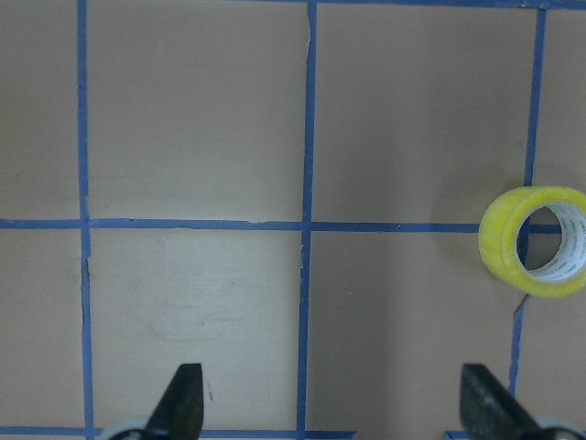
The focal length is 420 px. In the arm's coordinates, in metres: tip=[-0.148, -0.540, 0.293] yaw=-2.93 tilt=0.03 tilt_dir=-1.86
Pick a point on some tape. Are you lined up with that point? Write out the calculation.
Tape: pixel (558, 279)
Going straight down, the gripper lands at: (303, 251)
Offset right in the picture: about 0.258 m
Offset up in the picture: about -0.024 m
Picture right, in the arm's axes = (cos(yaw), sin(yaw)) = (cos(-2.93), sin(-2.93)) = (-0.978, -0.210)
Picture up, in the arm's axes = (-sin(yaw), cos(yaw)) = (0.210, -0.978)
Move = offset right * picture right + offset up * picture up = 0.258 * (-0.978, -0.210) + (-0.024) * (0.210, -0.978) = (-0.257, -0.031) m
Goal = tip + move = (-0.148, -0.540) + (-0.257, -0.031) = (-0.405, -0.571) m
Length of the move = sqrt((-0.257)^2 + (-0.031)^2) = 0.259 m
Lined up (within 0.02 m)? 0.259 >= 0.02, so no
